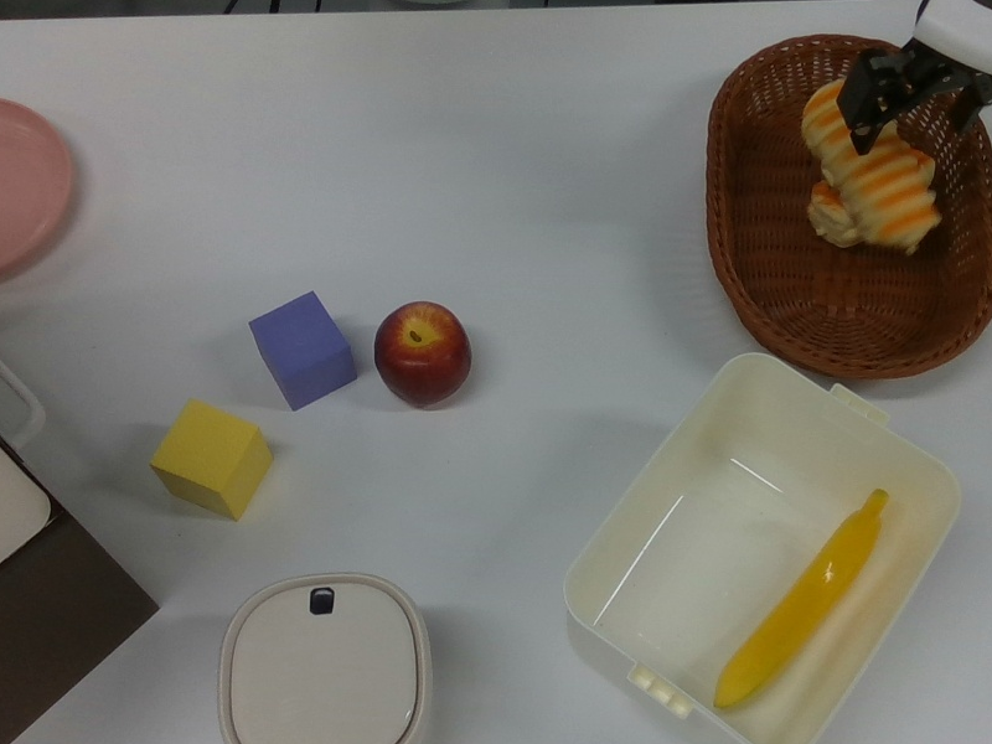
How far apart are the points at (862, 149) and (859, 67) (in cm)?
8.6
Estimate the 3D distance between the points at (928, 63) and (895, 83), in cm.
3.8
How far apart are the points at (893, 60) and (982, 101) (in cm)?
11.0
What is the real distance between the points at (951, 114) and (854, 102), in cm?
11.5
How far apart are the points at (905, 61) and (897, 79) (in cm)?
4.2
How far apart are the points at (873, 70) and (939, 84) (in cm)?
5.3
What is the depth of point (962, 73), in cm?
78.9
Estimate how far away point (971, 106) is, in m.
0.844
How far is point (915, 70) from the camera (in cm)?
77.0
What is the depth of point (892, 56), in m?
0.768
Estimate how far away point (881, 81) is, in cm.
76.7
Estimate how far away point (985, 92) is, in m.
0.809
